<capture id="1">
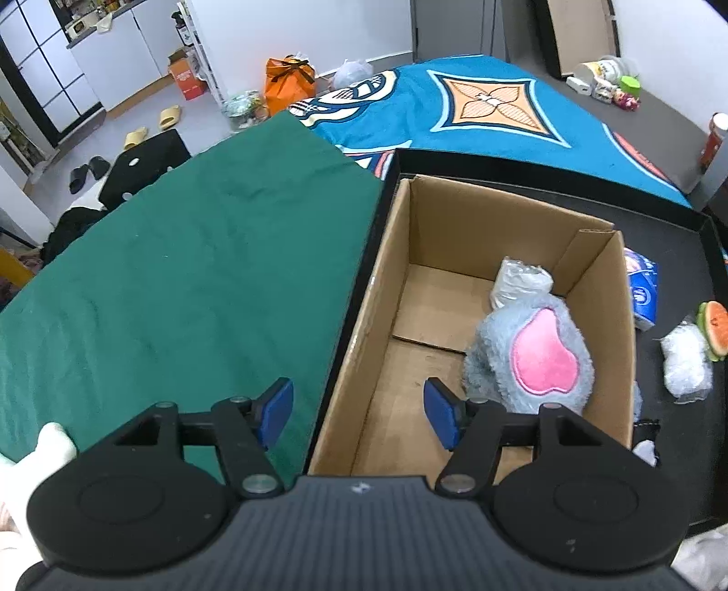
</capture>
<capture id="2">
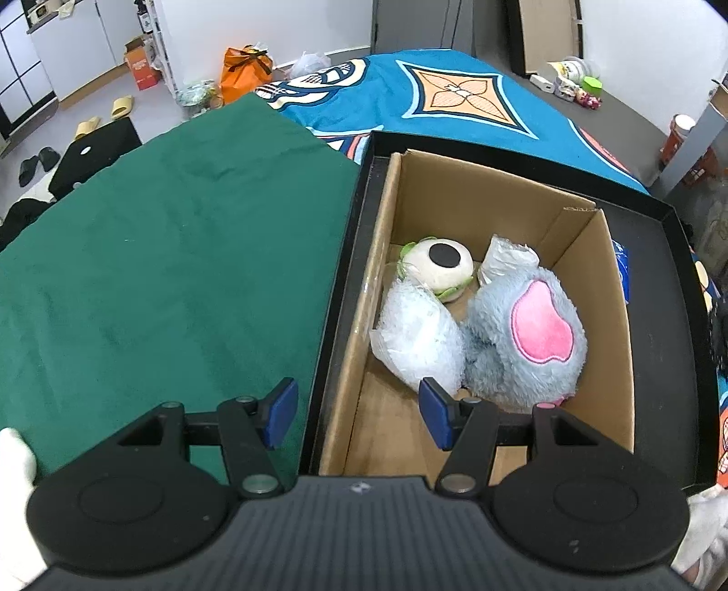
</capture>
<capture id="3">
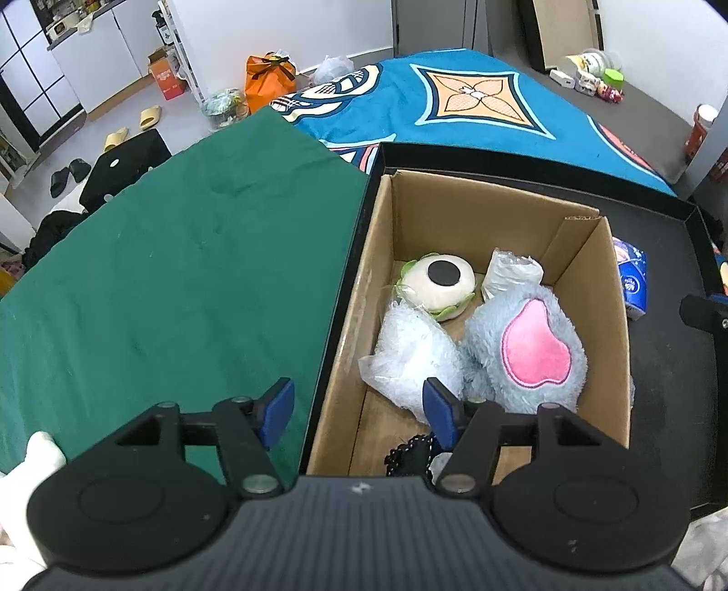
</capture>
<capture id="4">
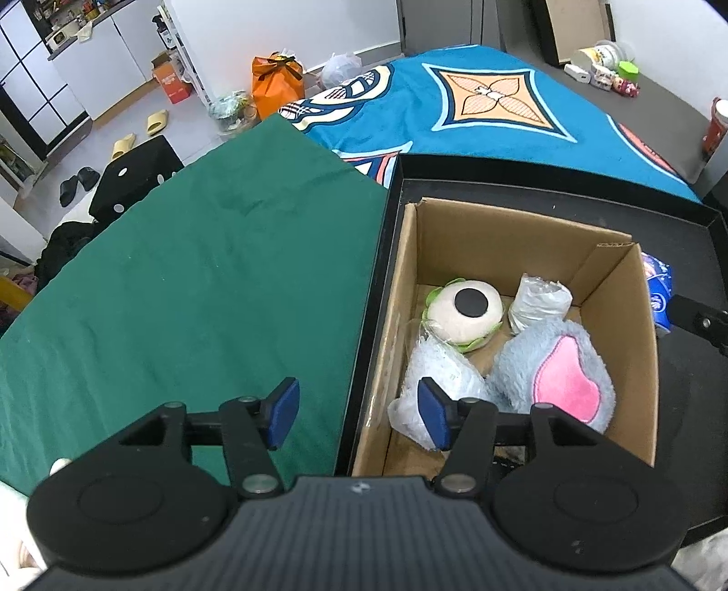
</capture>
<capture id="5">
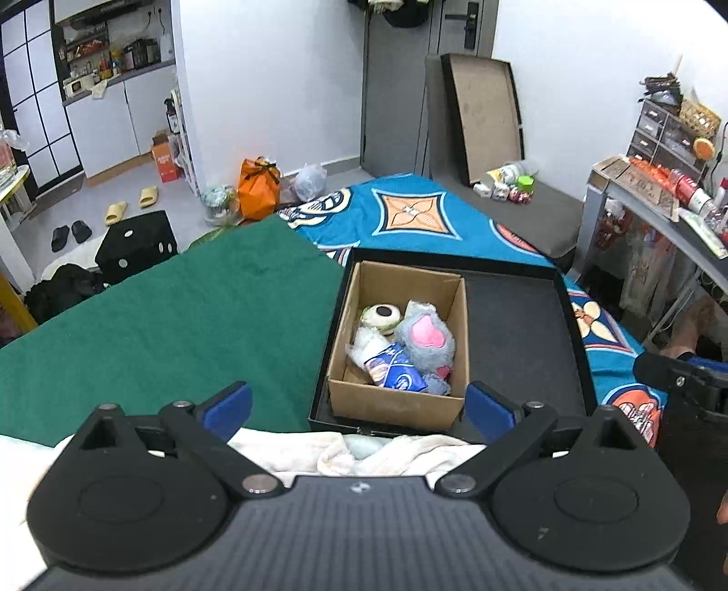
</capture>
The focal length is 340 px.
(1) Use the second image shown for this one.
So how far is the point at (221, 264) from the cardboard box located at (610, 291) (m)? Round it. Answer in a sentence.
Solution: The distance from the point at (221, 264) to the cardboard box located at (610, 291) is 0.29m.
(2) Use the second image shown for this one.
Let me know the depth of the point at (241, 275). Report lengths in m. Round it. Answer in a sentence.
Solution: The distance between the lens and the point at (241, 275) is 0.27m.
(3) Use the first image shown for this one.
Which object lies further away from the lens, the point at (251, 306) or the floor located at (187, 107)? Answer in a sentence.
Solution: Of the pair the point at (251, 306) and the floor located at (187, 107), the one farther out is the floor located at (187, 107).
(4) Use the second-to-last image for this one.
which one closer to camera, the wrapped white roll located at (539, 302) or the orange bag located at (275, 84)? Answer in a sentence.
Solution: Looking at the wrapped white roll located at (539, 302) and the orange bag located at (275, 84), what sits nearer the lens is the wrapped white roll.
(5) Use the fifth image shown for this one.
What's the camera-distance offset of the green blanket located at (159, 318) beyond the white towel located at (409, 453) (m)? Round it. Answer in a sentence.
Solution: Behind the white towel located at (409, 453), at a greater camera distance, sits the green blanket located at (159, 318), by 0.21m.
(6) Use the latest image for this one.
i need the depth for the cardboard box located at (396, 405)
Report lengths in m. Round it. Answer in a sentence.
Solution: The range from the camera to the cardboard box located at (396, 405) is 0.35m.
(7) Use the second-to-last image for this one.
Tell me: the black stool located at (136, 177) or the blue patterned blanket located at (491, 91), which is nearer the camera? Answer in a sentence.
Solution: When the black stool located at (136, 177) and the blue patterned blanket located at (491, 91) are compared by distance to the camera, the closer is the blue patterned blanket.
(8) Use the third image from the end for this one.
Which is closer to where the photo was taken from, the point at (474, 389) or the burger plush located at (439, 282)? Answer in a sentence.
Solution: Looking at the point at (474, 389) and the burger plush located at (439, 282), the camera sits closer to the point at (474, 389).
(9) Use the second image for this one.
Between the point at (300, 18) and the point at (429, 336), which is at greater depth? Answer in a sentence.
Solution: Comparing the point at (300, 18) with the point at (429, 336), the object at greater depth is the point at (300, 18).
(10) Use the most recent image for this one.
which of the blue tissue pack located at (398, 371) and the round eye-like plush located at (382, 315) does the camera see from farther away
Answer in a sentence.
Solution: Of the pair the blue tissue pack located at (398, 371) and the round eye-like plush located at (382, 315), the one farther out is the round eye-like plush.
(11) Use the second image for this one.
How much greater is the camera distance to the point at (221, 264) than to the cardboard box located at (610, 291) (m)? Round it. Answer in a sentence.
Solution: Seen from the camera, the point at (221, 264) lies further off than the cardboard box located at (610, 291) by about 0.11m.
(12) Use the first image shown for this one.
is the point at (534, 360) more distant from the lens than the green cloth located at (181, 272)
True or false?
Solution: False.
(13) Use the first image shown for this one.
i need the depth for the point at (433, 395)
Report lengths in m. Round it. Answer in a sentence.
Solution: The point at (433, 395) lies at roughly 0.12m from the camera.
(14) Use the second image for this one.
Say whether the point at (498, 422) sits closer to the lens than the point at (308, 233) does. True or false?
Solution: True.
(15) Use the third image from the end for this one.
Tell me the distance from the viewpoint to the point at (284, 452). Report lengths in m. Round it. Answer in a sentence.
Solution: The distance between the lens and the point at (284, 452) is 0.22m.
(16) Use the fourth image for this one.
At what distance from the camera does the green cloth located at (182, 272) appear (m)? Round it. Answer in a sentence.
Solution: The camera is separated from the green cloth located at (182, 272) by 0.33m.
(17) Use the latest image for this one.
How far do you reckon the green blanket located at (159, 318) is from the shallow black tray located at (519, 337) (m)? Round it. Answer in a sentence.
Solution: The green blanket located at (159, 318) and the shallow black tray located at (519, 337) are 0.60m apart.
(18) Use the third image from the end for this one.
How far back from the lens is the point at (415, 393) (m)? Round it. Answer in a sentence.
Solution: The z-distance from the camera to the point at (415, 393) is 0.18m.
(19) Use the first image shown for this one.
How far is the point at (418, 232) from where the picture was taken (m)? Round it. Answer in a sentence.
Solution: The range from the camera to the point at (418, 232) is 0.24m.
